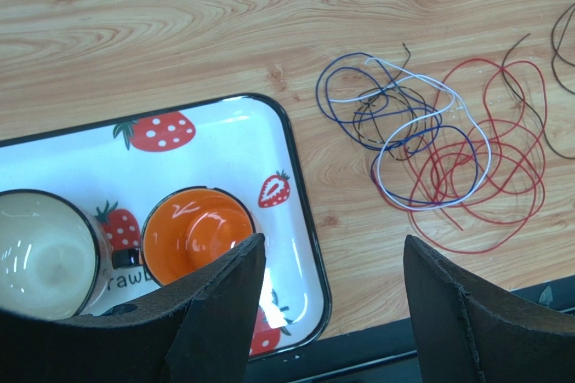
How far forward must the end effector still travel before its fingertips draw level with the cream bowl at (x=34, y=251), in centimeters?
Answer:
Something like 9.3 cm.
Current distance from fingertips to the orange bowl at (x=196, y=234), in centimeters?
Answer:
Estimated at 24.5 cm.
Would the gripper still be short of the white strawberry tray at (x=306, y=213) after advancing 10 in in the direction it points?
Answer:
no
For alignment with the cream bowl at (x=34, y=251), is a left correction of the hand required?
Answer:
yes
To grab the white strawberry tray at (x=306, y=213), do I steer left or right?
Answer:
Left, no doubt.
